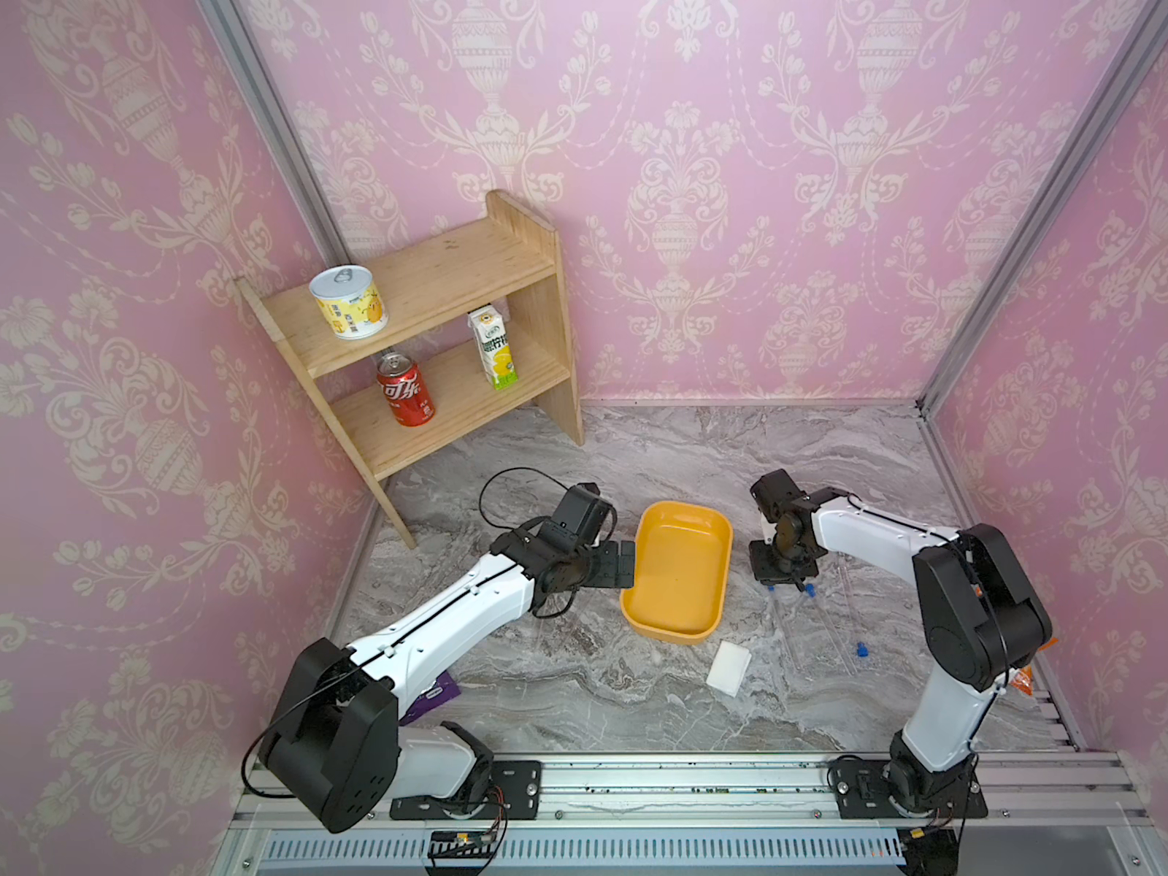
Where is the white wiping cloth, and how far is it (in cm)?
(731, 663), 86.3 cm
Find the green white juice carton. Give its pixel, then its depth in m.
(488, 325), 0.867 m
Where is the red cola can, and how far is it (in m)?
(400, 376), 0.821 m
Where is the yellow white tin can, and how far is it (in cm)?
(349, 297), 67.3 cm
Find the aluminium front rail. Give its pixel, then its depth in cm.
(577, 789), 76.8 cm
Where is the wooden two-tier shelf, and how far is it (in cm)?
(401, 350), 115.6 cm
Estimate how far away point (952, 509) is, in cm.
106.9
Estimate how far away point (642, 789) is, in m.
0.77
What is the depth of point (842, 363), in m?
1.18
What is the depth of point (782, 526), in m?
0.74
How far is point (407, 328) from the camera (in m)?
0.73
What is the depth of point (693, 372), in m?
1.20
